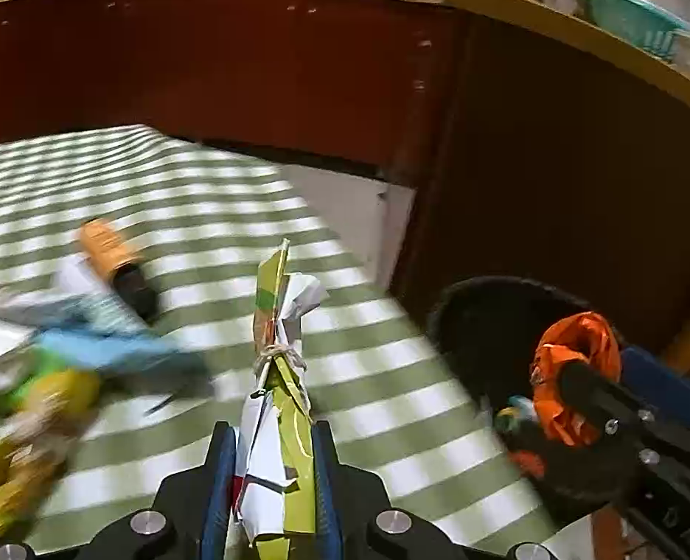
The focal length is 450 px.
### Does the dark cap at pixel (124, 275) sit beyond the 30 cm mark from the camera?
No.

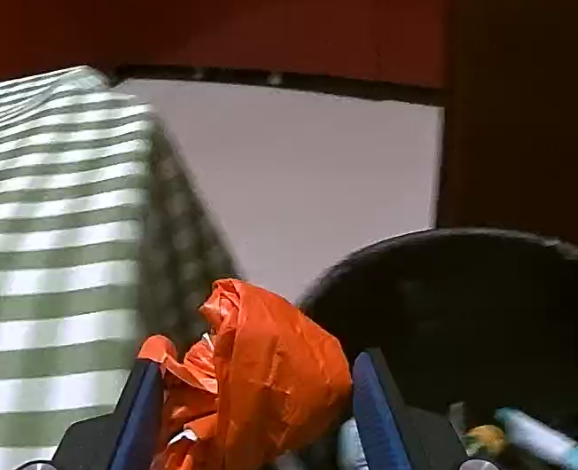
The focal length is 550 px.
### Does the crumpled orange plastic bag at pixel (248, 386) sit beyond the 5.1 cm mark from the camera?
Yes.

